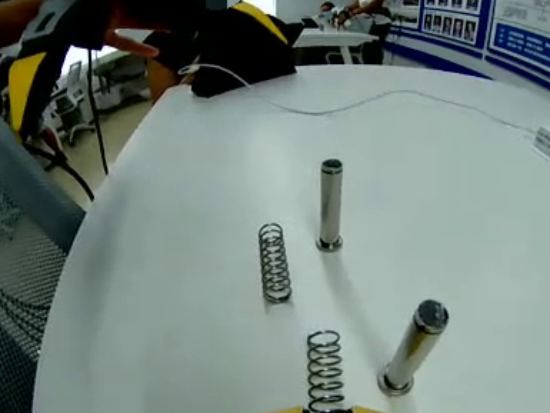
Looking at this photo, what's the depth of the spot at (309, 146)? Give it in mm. 308
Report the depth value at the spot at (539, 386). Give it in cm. 8.8
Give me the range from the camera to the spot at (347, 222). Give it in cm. 20.6
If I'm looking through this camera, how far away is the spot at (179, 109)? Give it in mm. 500
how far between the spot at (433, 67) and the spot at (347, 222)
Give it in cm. 359.2
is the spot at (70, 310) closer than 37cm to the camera Yep.
